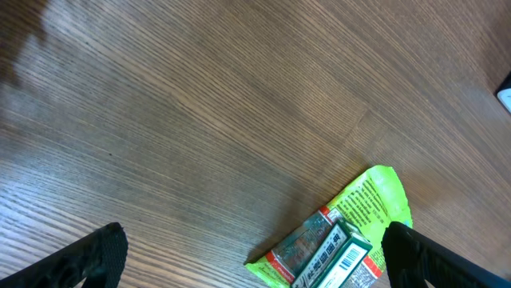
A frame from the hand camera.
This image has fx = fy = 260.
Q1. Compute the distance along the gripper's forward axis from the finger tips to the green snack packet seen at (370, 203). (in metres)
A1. 0.152 m.

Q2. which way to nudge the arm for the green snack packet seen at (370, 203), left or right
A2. Right.

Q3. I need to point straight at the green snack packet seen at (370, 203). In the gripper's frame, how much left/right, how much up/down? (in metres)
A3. Right by 0.122 m, down by 0.107 m.

